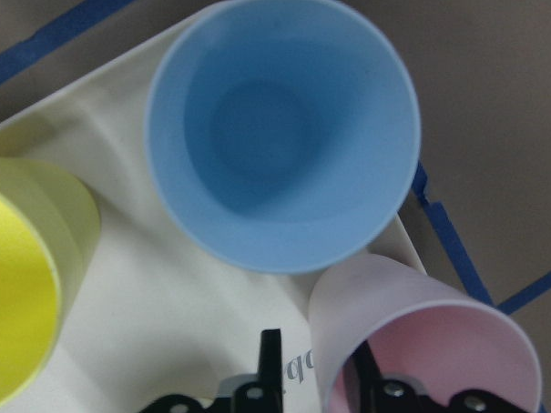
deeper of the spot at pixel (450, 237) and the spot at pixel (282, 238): the spot at pixel (450, 237)
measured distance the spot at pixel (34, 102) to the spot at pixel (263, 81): 10 centimeters
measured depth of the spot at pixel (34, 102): 18 centimeters
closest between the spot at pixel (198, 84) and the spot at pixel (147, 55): the spot at pixel (198, 84)
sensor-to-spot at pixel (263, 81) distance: 18 centimeters
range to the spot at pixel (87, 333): 20 centimeters
